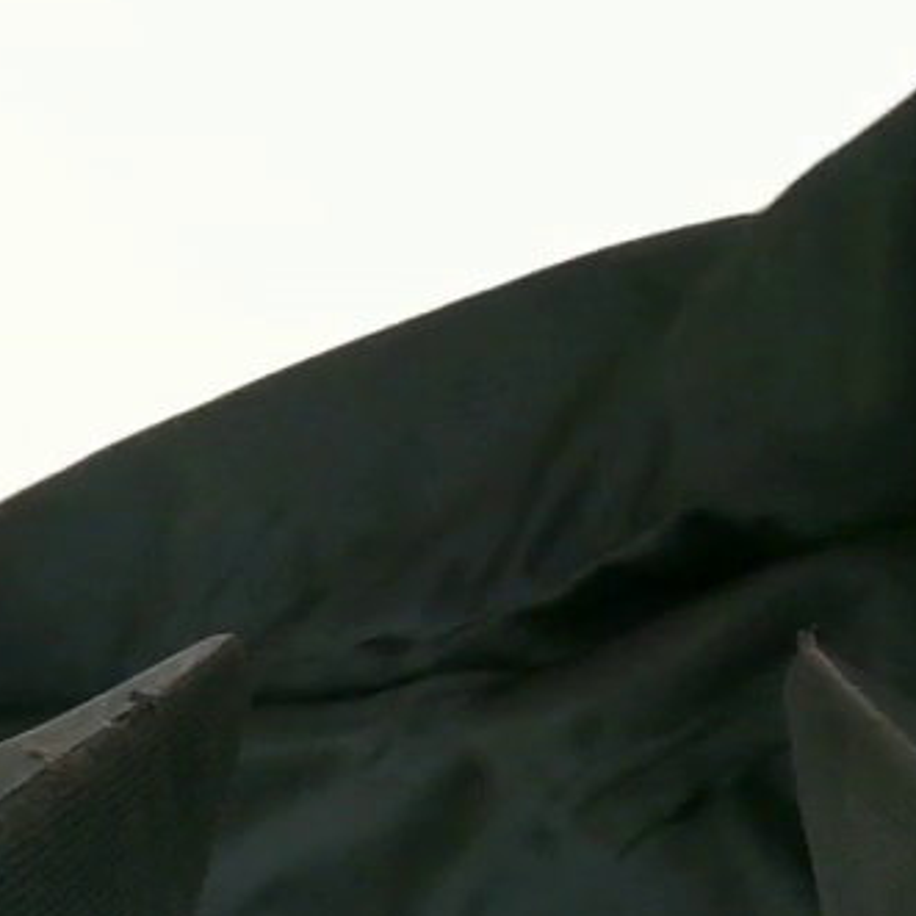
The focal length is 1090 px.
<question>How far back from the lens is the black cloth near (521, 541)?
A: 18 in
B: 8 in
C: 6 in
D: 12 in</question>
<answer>D</answer>
